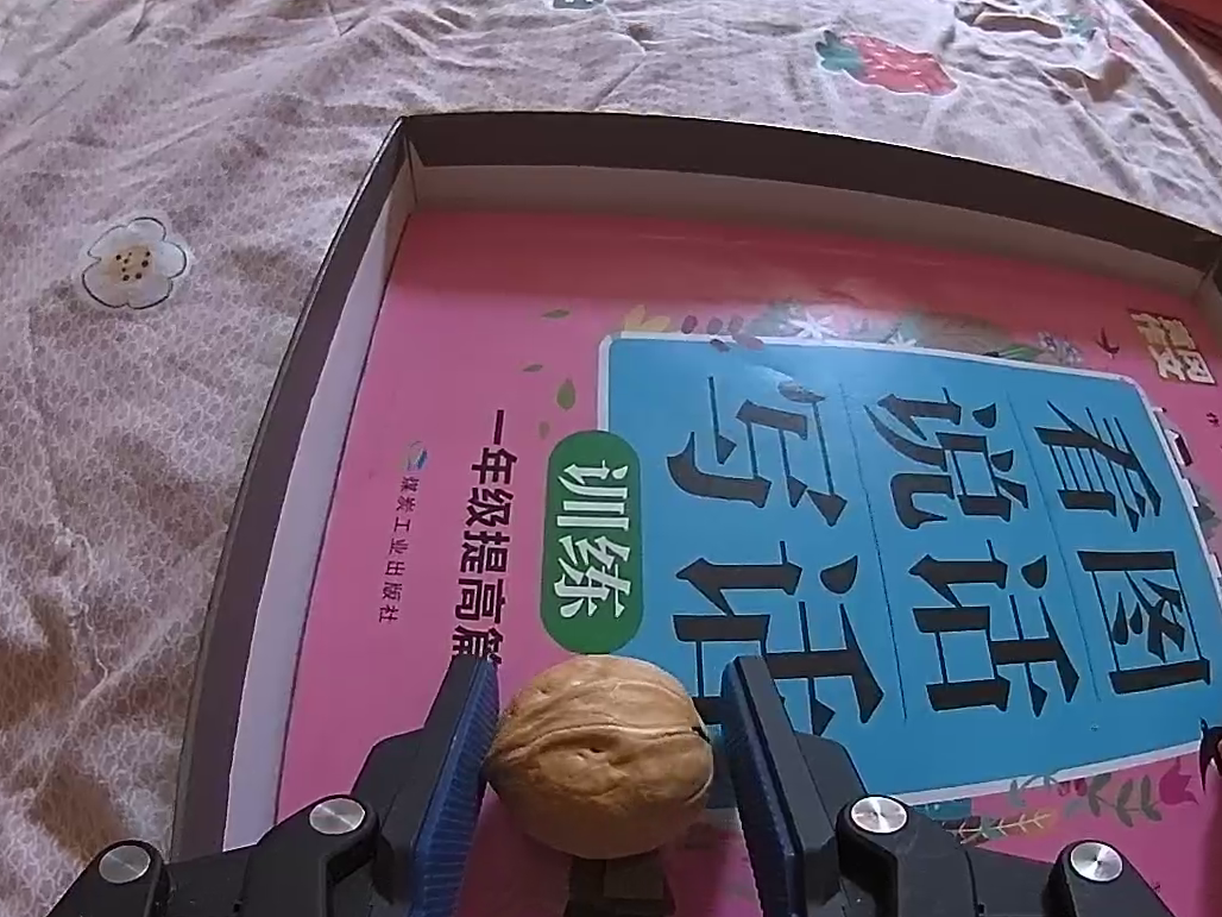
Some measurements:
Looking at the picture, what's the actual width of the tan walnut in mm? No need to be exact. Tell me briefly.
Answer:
Just about 31 millimeters.
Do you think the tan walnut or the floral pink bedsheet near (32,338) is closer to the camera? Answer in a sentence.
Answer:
The tan walnut is nearer.
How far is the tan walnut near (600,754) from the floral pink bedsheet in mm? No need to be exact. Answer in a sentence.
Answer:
That's roughly 184 millimeters.
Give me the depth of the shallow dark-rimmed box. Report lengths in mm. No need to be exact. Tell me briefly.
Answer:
Roughly 135 millimeters from the viewpoint.
